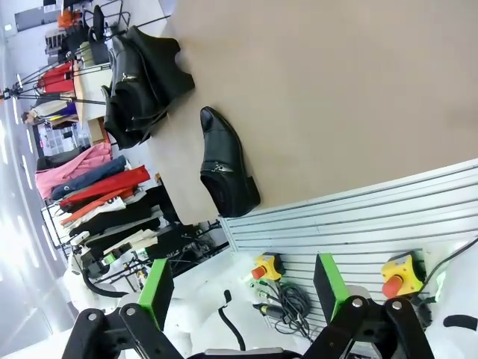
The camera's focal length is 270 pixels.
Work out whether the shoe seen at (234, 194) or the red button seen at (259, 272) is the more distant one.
The red button
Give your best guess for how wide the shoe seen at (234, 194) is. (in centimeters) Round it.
10 centimeters
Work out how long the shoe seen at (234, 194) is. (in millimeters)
271 millimeters
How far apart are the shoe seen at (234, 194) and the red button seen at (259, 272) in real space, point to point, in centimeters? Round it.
39 centimeters
